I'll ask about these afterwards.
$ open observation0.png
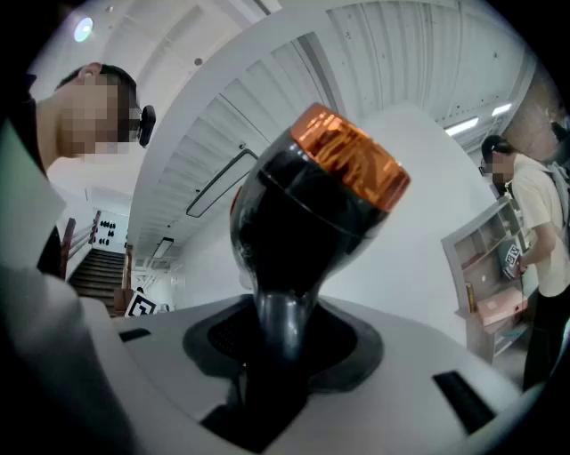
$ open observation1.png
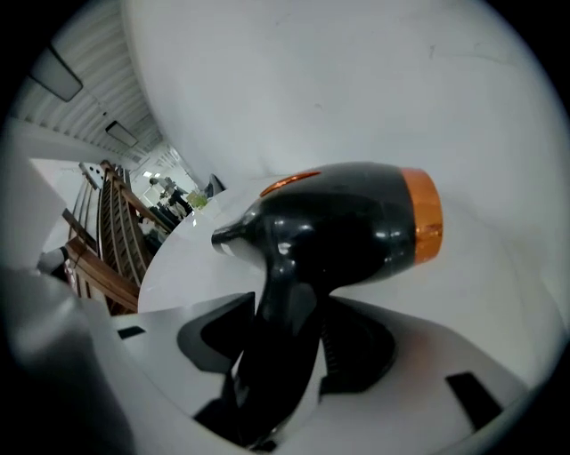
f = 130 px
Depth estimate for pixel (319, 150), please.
0.22 meters
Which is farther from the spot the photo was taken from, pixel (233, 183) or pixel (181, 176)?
Pixel (181, 176)
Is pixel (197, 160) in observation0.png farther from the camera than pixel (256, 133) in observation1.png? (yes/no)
Yes
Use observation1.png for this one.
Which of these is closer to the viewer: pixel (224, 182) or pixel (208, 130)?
Pixel (208, 130)
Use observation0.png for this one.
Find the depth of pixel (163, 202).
1.51 meters
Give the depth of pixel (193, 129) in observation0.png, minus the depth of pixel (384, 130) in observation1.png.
0.82 meters
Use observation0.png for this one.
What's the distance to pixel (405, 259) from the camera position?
0.83 meters
